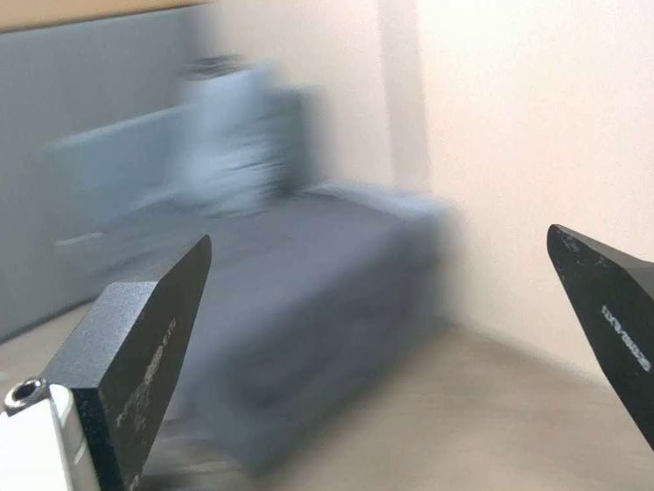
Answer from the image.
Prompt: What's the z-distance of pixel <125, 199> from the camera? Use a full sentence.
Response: Pixel <125, 199> sits 150.9 centimetres from the camera.

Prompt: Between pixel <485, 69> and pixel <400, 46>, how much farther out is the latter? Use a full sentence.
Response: Pixel <400, 46> is farther from the camera than pixel <485, 69> by 12.2 centimetres.

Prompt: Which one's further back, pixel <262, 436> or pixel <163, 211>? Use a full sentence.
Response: Of pixel <262, 436> and pixel <163, 211>, the one with the larger depth is pixel <163, 211>.

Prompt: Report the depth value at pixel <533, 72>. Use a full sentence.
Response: Along the camera's viewing axis, pixel <533, 72> is 67.7 centimetres out.

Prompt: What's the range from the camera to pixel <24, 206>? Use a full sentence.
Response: The z-distance from the camera to pixel <24, 206> is 157.2 centimetres.

